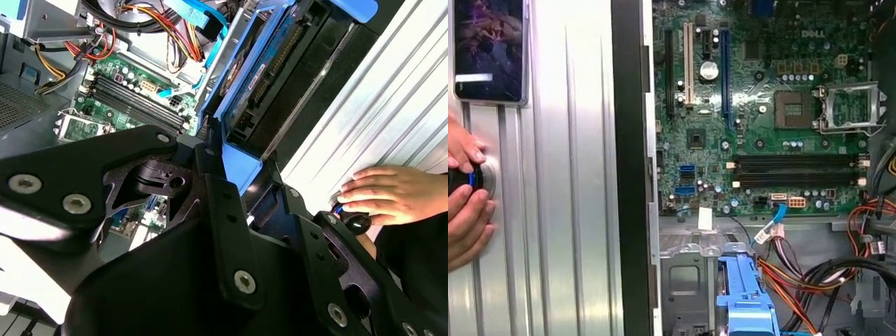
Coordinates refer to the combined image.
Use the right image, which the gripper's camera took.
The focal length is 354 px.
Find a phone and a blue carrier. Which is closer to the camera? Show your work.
Phone: pixel (490, 48), depth ≈ 38.4 cm
Blue carrier: pixel (749, 333), depth ≈ 12.9 cm
Compare the depths: 12.9 < 38.4
Closer: blue carrier
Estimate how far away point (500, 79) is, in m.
0.387
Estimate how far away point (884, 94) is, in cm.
37.1
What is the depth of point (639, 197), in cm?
24.2
